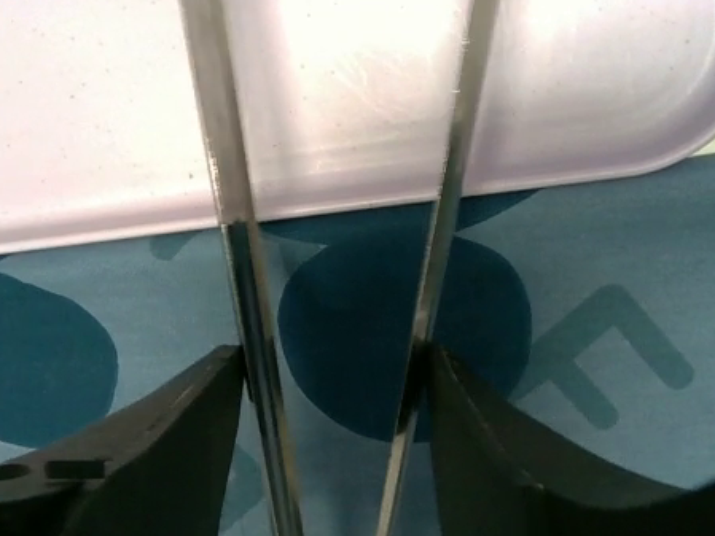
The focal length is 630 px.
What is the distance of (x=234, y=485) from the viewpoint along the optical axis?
199mm

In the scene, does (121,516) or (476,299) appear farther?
(476,299)

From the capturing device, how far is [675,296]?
6.52 inches

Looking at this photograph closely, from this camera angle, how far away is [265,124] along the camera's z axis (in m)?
0.171

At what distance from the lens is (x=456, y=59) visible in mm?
161

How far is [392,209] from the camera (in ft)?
0.541

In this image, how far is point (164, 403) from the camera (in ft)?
0.342

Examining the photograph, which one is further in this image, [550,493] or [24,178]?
[24,178]

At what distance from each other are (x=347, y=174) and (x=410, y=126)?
21 mm

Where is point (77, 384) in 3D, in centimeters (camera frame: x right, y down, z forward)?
(-9.0, 3.7, 19.9)

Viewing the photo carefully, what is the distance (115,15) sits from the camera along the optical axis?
0.171 meters

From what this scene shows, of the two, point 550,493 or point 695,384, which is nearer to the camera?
point 550,493

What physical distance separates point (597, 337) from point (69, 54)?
0.167 metres

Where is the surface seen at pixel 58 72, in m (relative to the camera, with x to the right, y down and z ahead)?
(-0.085, -0.055, 0.178)

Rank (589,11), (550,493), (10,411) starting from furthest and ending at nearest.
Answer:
(10,411) → (589,11) → (550,493)

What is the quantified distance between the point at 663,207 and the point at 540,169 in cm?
3.3

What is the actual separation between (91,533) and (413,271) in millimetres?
118

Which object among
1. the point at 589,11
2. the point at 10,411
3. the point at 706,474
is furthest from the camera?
the point at 10,411

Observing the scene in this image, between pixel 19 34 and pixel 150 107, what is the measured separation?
0.140 feet

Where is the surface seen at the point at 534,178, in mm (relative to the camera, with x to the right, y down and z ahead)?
(45, -23, 159)

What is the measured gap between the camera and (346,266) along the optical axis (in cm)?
17.2

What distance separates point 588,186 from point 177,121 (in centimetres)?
11.2

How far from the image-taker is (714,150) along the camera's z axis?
6.19 inches
